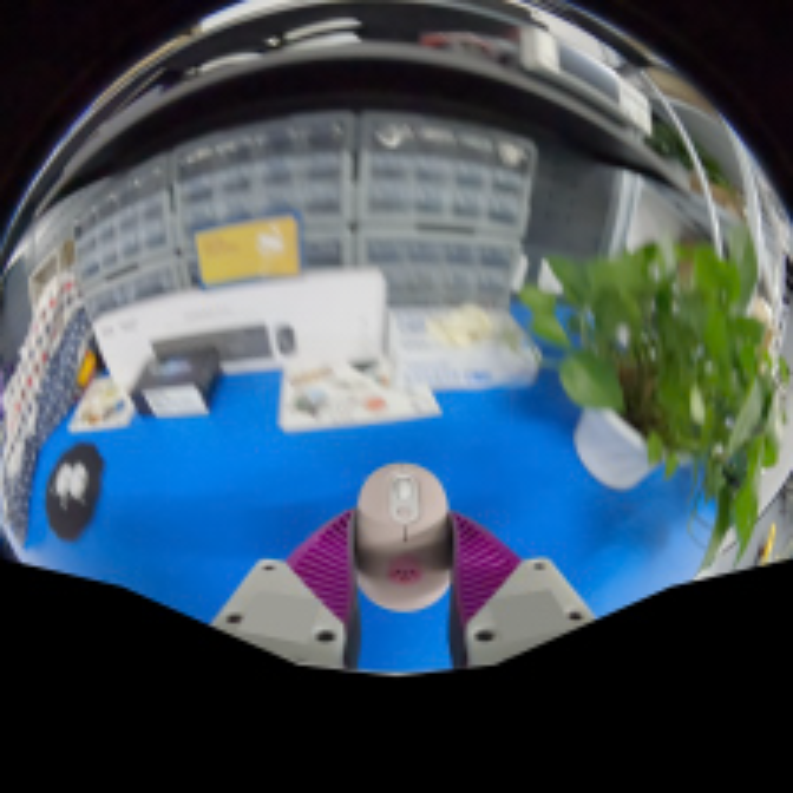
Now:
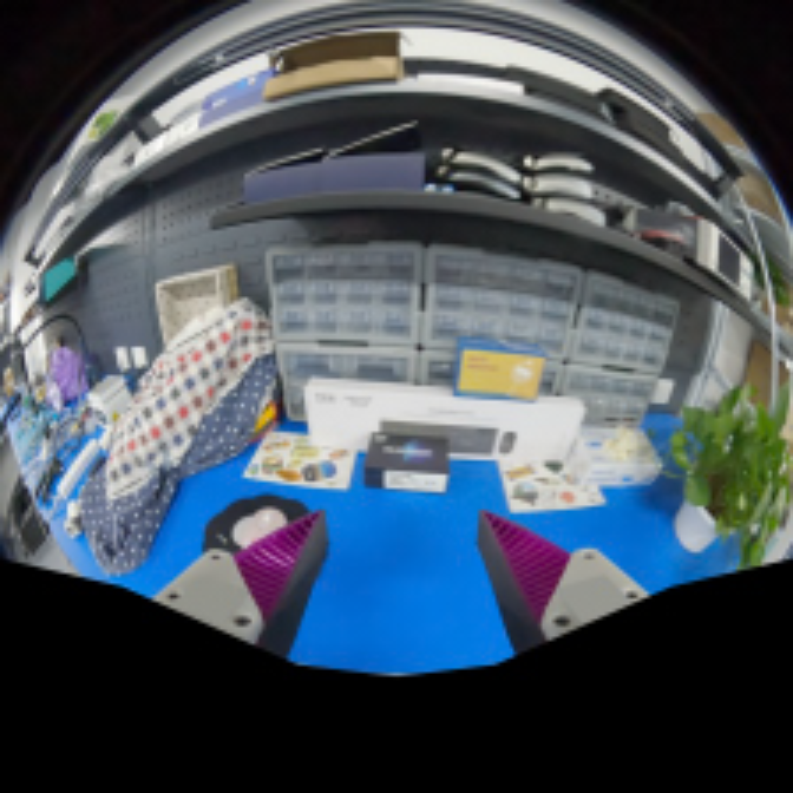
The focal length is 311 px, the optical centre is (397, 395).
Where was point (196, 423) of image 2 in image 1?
[37, 388]
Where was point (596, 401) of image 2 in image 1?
[421, 277]
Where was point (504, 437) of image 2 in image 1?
[279, 333]
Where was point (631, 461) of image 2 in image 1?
[480, 349]
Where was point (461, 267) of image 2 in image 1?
[204, 156]
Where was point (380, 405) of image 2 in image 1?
[145, 324]
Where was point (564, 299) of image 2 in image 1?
[332, 150]
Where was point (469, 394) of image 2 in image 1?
[217, 286]
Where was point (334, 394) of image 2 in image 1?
[112, 325]
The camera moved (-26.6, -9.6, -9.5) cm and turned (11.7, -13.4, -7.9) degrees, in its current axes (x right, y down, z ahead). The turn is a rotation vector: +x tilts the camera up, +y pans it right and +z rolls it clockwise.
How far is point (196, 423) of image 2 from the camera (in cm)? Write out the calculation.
In image 1: (37, 388)
Lens distortion: too large to triangulate
Depth by eye ~ 50.7 cm
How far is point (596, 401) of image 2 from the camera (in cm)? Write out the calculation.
In image 1: (421, 277)
Lens distortion: too large to triangulate
Depth by eye ~ 58.3 cm
